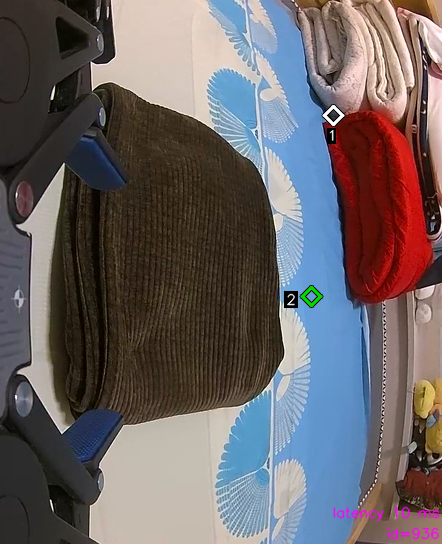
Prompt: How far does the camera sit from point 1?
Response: about 101.7 cm

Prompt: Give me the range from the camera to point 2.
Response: about 72.3 cm

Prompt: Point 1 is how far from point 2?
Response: about 68.0 cm

